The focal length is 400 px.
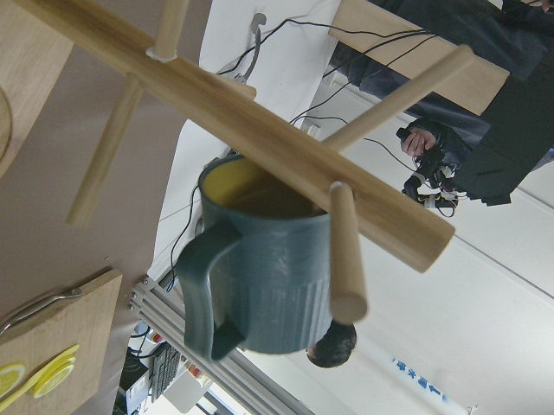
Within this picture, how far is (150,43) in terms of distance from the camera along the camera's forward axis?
19.6cm

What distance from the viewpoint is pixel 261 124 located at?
17.7 centimetres

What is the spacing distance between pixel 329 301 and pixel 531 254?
2.55 m

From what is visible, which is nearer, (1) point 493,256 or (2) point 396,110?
(2) point 396,110

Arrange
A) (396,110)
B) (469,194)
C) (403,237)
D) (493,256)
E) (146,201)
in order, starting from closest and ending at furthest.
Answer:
1. (403,237)
2. (396,110)
3. (146,201)
4. (469,194)
5. (493,256)

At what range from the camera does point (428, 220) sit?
0.16 m

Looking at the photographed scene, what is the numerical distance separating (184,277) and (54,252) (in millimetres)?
331

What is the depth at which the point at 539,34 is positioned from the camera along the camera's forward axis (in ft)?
3.52

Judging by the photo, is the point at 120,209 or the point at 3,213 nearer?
the point at 3,213

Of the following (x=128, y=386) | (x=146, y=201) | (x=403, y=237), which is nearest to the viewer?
(x=403, y=237)

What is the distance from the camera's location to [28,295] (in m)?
0.43

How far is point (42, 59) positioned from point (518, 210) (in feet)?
7.92

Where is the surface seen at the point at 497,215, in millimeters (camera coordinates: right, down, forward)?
(1227, 32, 2246)

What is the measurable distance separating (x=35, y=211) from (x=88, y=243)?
0.350 ft

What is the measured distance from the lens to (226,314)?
0.719 ft

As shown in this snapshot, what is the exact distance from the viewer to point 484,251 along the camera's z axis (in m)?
2.33

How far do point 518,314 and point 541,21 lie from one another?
1.81 meters

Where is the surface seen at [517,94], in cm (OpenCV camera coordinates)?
(49.7, -23.9, 83.2)

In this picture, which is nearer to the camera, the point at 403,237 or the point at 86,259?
the point at 403,237

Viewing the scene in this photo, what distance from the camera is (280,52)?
2.730ft

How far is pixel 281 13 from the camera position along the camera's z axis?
0.74 m

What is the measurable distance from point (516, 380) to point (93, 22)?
117.21 inches

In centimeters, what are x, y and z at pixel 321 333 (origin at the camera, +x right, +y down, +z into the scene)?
(2.6, 7.2, 23.5)
